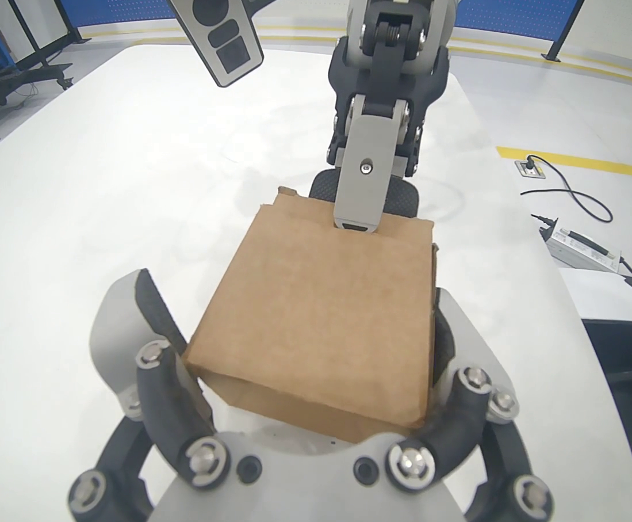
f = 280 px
(1) Is the spot at pixel 214,368 more distant from the camera than 5.9 cm?
Solution: yes
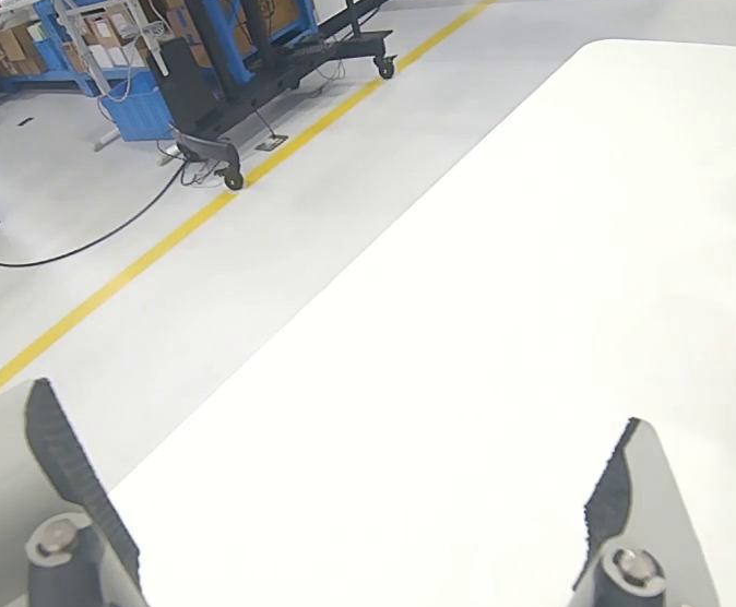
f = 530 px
(2) Is the spot at pixel 535,173 more distant from the camera than 20 cm?
Solution: yes
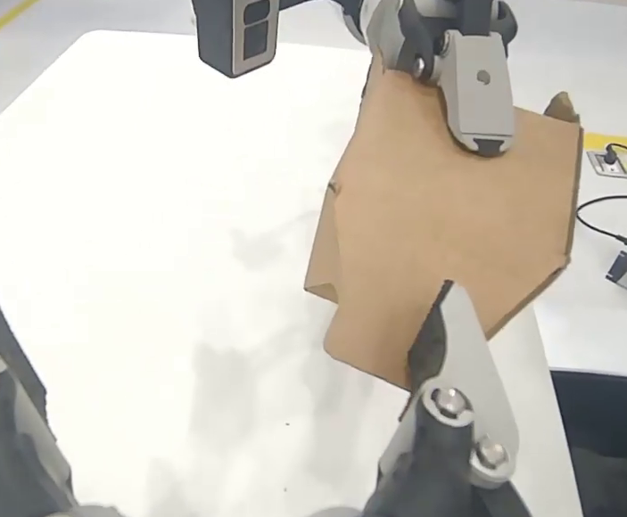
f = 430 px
(3) Is the spot at pixel 180,109 more distant from the camera than 37 cm?
Solution: yes
